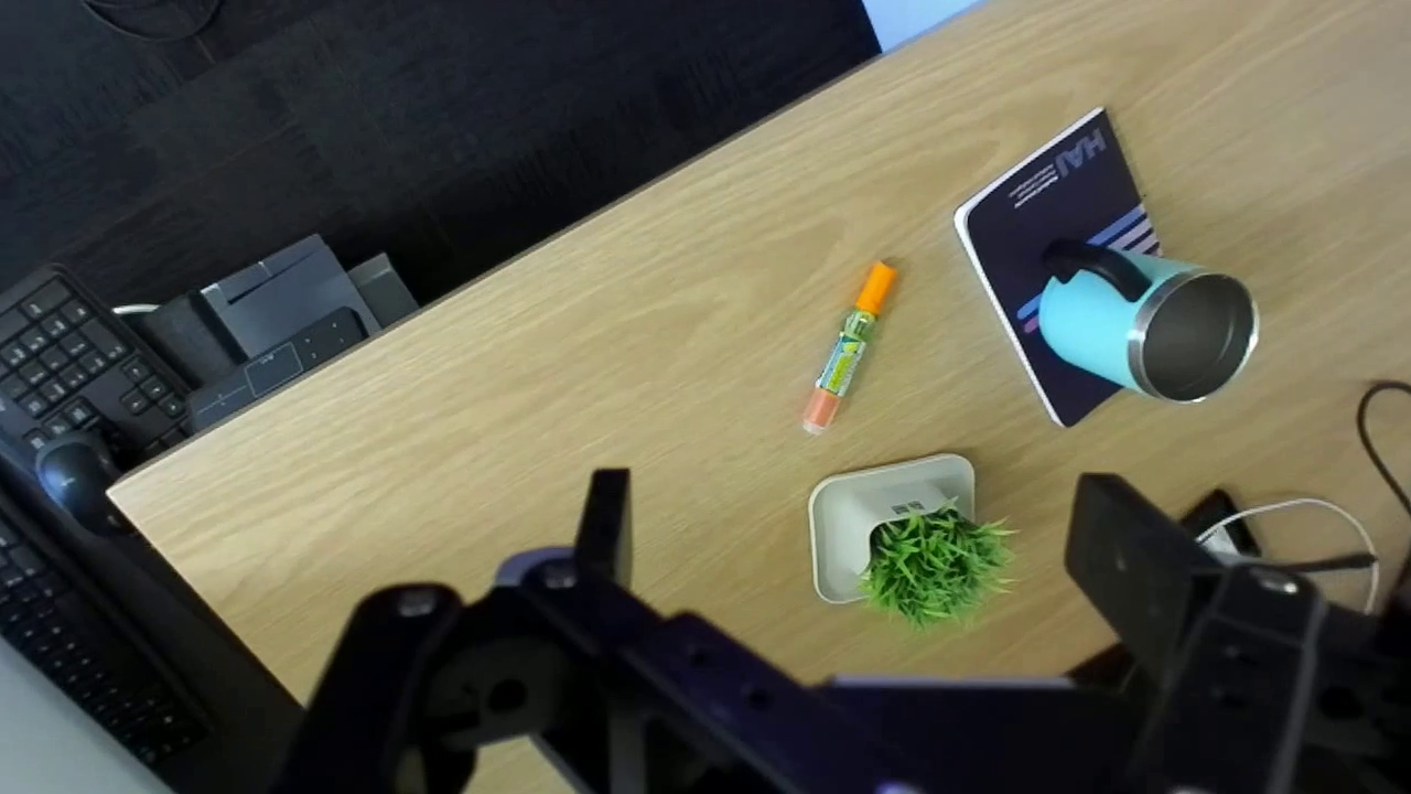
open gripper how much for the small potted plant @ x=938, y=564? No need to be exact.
About 100 mm across.

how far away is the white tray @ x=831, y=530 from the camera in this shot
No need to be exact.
About 648 mm from the camera.

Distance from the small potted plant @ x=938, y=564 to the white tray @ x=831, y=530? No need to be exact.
Approximately 95 mm.

